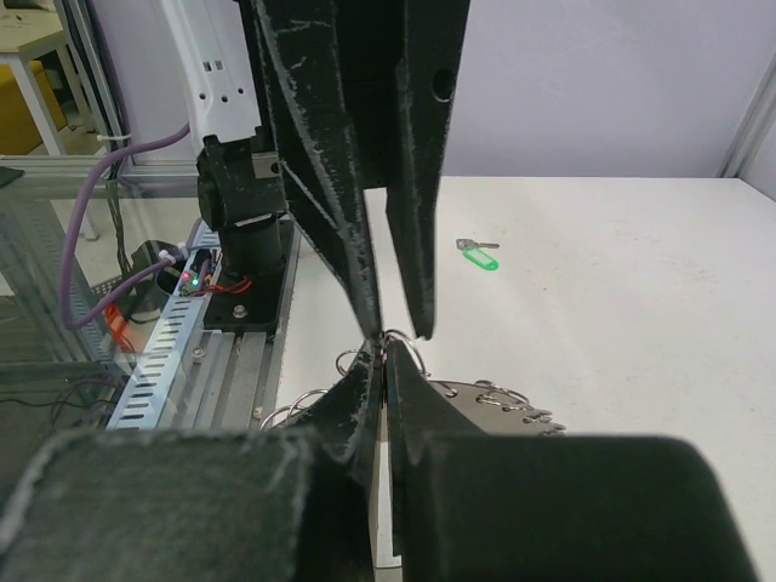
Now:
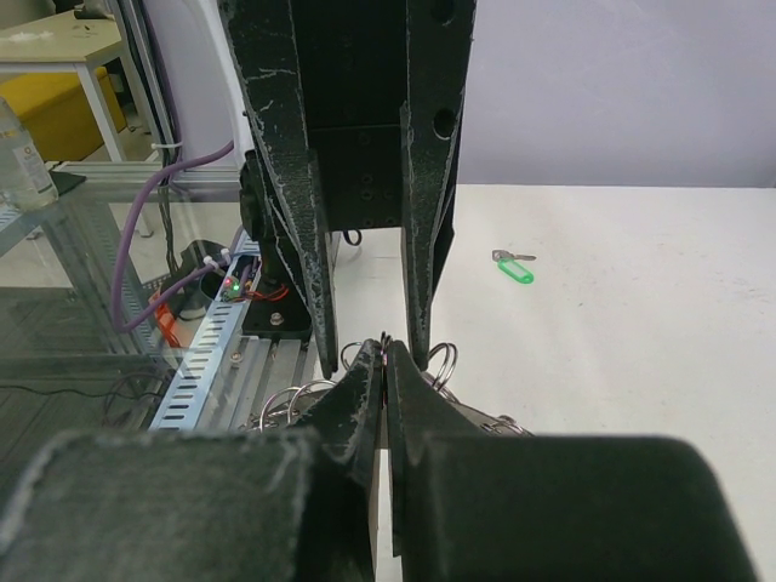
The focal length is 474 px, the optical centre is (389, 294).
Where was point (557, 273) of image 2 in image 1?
[520, 260]
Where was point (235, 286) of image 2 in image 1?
[194, 281]
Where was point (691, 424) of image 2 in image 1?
[656, 399]
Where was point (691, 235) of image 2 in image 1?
[645, 222]
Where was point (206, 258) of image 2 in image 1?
[162, 253]
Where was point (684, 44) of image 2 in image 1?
[631, 39]
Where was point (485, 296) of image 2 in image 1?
[452, 284]
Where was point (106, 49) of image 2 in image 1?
[42, 39]
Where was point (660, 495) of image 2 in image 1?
on the gripper
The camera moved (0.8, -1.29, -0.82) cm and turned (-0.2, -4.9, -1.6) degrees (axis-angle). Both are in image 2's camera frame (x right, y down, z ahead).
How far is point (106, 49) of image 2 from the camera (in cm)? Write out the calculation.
Same point in image 1: (42, 39)
Lens distortion: small
With the camera's turn undone = (42, 39) rotated by (0.2, 4.9, 1.6) degrees = (107, 42)
Disparity in y = 42 - 49 = -7 px, too small to triangulate
Estimated depth ≈ 168.6 cm
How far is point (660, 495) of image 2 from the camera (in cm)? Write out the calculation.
Same point in image 1: it moves with the camera, so can't triangulate
Estimated depth ≈ 3.1 cm
